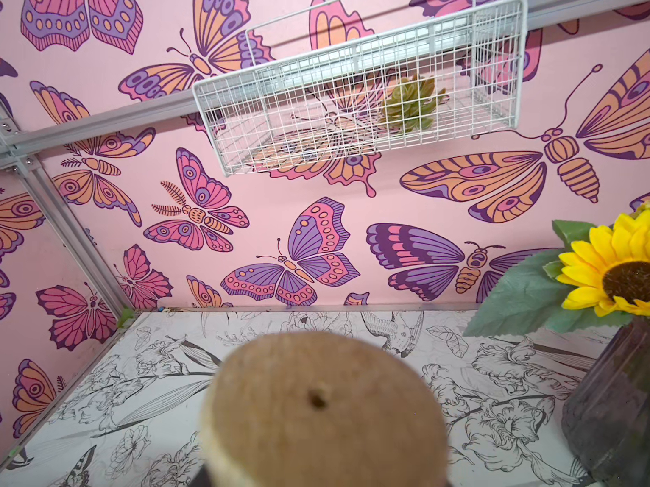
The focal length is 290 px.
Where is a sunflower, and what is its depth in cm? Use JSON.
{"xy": [643, 270], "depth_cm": 18.6}
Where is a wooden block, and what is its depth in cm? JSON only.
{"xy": [318, 413], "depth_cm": 7.5}
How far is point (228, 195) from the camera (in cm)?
52.6
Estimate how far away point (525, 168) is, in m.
0.409
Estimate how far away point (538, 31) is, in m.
0.335
